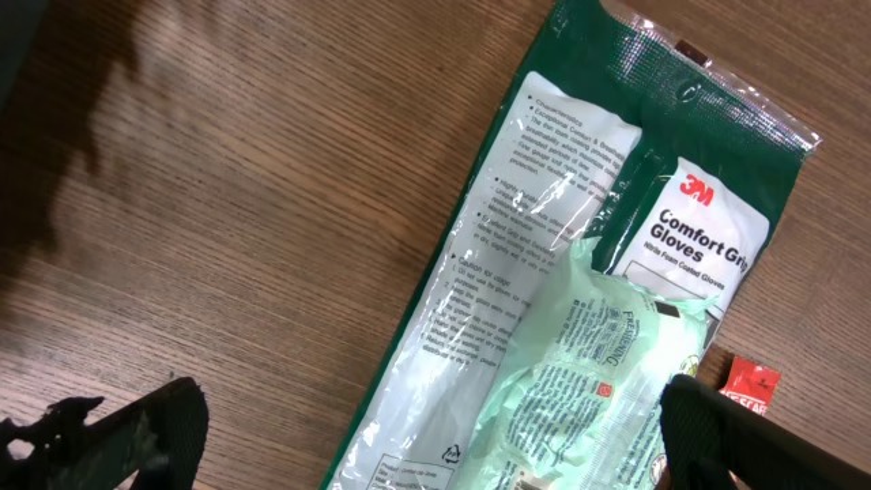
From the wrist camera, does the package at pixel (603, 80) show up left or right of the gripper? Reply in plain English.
In this image, the package at pixel (603, 80) sits on the gripper's right.

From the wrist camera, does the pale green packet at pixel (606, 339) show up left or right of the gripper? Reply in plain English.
In this image, the pale green packet at pixel (606, 339) sits on the gripper's right.

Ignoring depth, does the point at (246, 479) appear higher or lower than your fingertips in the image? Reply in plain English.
The point at (246, 479) is lower in the image.

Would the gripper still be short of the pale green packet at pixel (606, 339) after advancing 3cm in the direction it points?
yes

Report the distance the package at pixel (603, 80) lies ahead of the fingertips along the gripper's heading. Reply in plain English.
Looking down the gripper's axis, the fingertips are behind the package at pixel (603, 80) by 12.0cm.

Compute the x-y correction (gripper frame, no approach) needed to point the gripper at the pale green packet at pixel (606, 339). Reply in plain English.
In gripper coordinates, pointing the fingers straight at the pale green packet at pixel (606, 339) calls for a shift of 5.8cm to the right and 2.3cm down.

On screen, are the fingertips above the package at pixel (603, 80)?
No.

